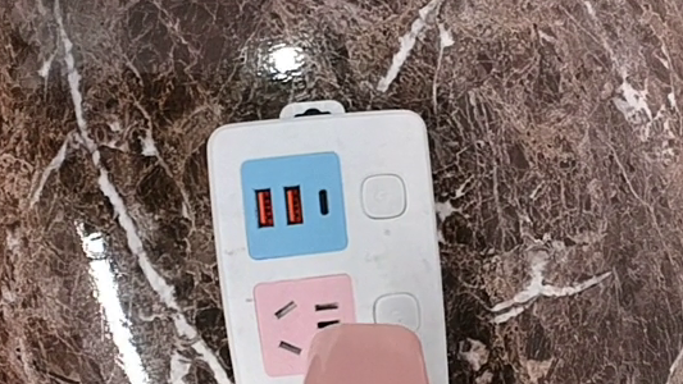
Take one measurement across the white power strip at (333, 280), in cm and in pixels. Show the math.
Actual size ≈ 7.7 cm
Edges: (222, 293), (440, 269)
Size in the image = √((440 - 222)² + (293 - 269)²) = 219 px
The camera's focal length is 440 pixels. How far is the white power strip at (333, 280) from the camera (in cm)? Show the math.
Depth = focal length × actual size / size in the image = 440 × 7.7 / 219 = 15.5 cm
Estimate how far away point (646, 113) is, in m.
0.203
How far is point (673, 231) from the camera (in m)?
0.207
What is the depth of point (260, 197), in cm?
14.5
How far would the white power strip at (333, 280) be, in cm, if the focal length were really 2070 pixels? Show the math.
Depth = focal length × actual size / size in the image = 2070 × 7.7 / 219 = 72.8 cm
